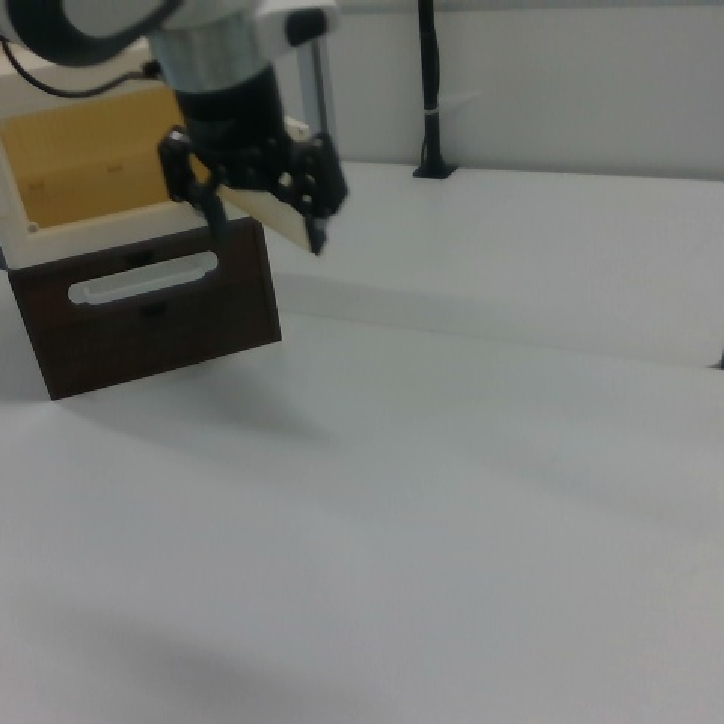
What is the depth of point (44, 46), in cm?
53.4
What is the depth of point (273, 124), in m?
0.673
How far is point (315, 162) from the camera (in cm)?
67.9
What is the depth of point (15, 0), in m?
0.514
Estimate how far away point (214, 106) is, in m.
0.643
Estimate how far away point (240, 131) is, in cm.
65.9
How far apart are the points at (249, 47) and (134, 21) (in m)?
0.098
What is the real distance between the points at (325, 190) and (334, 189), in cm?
2.4
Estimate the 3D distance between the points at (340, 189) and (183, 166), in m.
0.131
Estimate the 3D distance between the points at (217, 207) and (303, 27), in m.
0.187
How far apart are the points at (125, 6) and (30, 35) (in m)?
0.057
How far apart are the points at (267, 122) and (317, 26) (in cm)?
7.5
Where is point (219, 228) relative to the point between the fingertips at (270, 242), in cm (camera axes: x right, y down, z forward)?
-4.4, -1.2, 0.2
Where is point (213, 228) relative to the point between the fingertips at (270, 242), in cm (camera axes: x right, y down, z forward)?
-4.9, -1.1, -0.2
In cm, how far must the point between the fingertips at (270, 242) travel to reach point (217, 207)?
5.3
